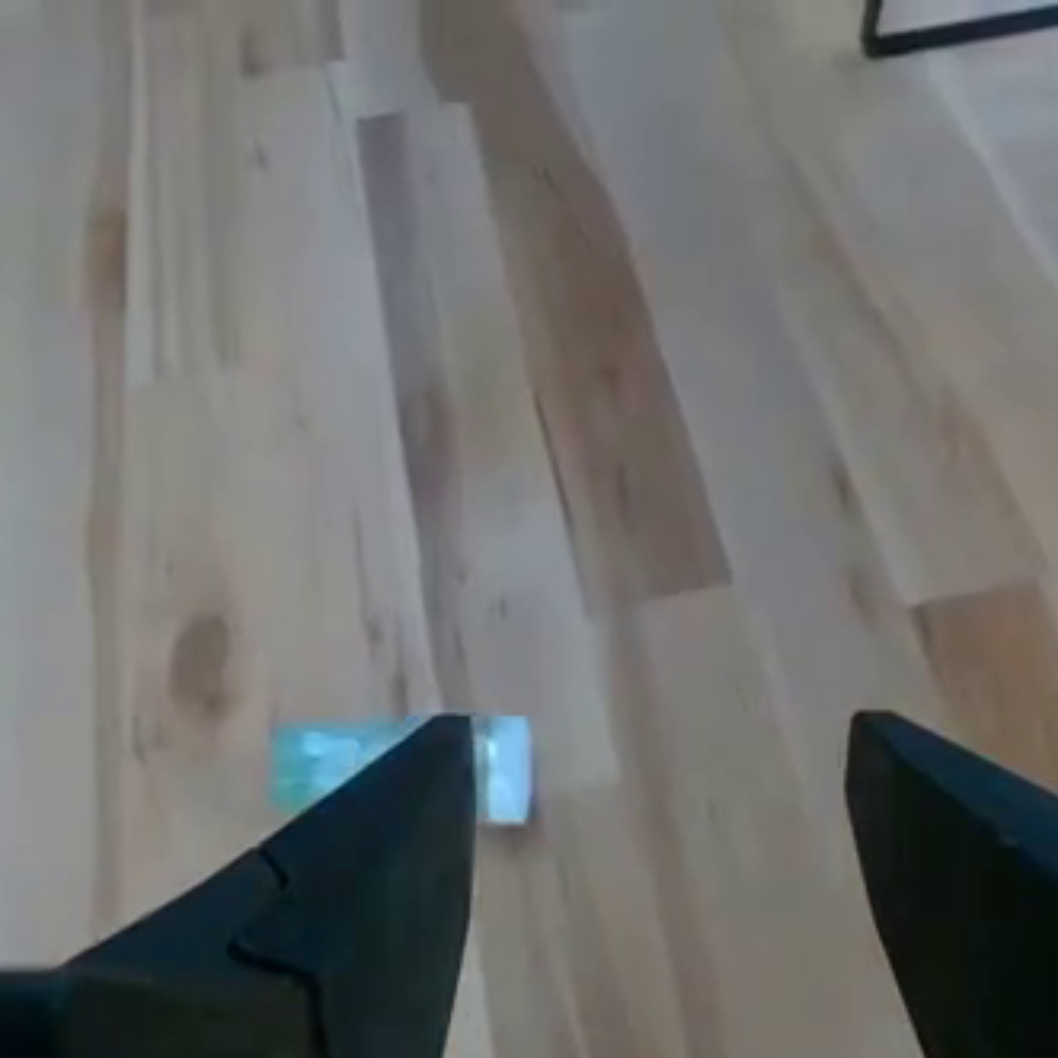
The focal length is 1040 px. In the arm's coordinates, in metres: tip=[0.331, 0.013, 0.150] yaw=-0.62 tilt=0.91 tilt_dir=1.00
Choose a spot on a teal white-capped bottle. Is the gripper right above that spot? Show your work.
Teal white-capped bottle: at (321, 749)
Where the gripper would land: (668, 1003)
Gap right in the picture ≈ -0.086 m
Gap up in the picture ≈ 0.058 m
Picture right, in the arm's axes = (cos(yaw), sin(yaw)) = (cos(-0.62), sin(-0.62)) = (0.814, -0.581)
Picture up, in the arm's axes = (-sin(yaw), cos(yaw)) = (0.581, 0.814)
Move = gap right × picture right + gap up × picture up = -0.086 × (0.814, -0.581) + 0.058 × (0.581, 0.814) = (-0.036, 0.097) m
Target = tip + move = (0.331, 0.013) + (-0.036, 0.097) = (0.295, 0.110) m
Distance to move = √((-0.036)² + 0.097²) = 0.103 m
Lined up (within 0.02 m)? 0.103 ≥ 0.02, so no
